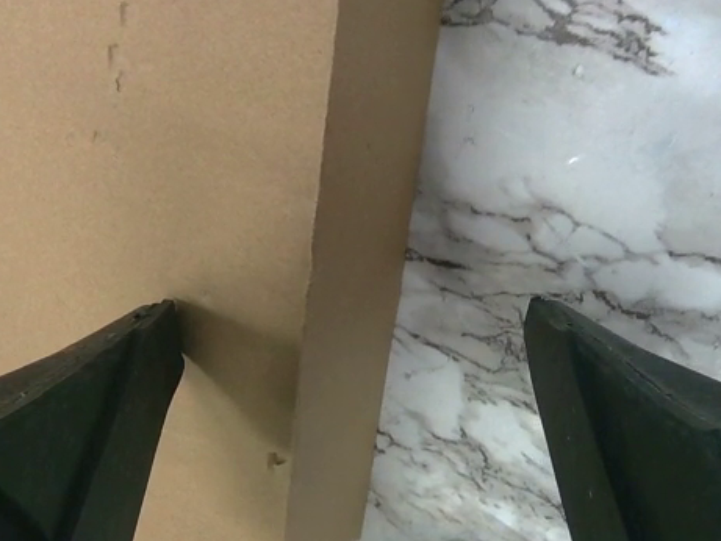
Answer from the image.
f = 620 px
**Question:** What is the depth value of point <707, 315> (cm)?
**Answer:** 15.8 cm

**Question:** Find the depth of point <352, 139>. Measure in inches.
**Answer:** 5.1 in

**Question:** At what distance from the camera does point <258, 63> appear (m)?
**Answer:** 0.120 m

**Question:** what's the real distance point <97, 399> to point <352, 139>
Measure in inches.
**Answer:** 2.8 in

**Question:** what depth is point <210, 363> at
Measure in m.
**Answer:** 0.151 m

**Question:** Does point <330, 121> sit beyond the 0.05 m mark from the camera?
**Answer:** Yes

